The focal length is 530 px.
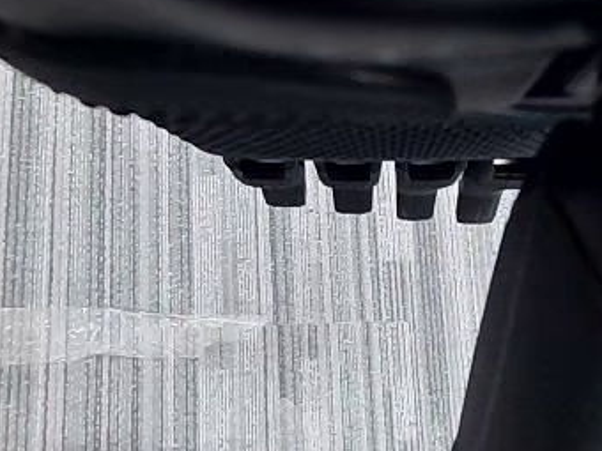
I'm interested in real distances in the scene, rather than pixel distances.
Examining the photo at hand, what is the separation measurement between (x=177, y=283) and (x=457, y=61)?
60.9cm

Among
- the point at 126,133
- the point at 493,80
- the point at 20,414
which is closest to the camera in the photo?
the point at 493,80

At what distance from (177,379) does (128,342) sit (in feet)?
0.219

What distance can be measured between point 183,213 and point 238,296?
11.6cm

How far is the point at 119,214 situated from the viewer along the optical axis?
25.12 inches

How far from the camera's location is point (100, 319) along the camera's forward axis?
0.608m

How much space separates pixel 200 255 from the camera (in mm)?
640

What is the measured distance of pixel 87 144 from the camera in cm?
65.2

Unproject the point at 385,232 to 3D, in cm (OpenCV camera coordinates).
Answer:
(11.0, 0.9, 68.4)

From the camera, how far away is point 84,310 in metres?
0.608

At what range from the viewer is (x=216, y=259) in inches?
25.24

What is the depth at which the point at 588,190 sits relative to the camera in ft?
0.125

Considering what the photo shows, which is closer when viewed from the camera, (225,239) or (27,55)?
(27,55)

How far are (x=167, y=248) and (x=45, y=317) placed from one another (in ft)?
0.459

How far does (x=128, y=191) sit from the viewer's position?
64.6cm

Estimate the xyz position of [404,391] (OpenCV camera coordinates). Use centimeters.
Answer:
(12.9, 21.0, 63.9)

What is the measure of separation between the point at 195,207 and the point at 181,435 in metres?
0.259

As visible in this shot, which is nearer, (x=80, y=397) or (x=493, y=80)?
(x=493, y=80)

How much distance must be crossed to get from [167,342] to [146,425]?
0.090m

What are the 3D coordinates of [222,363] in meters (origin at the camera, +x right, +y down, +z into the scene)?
(-0.089, 0.159, 0.614)

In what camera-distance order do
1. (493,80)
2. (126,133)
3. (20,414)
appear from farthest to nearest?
(126,133)
(20,414)
(493,80)

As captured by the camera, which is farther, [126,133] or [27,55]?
[126,133]

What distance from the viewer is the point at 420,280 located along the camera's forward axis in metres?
0.677
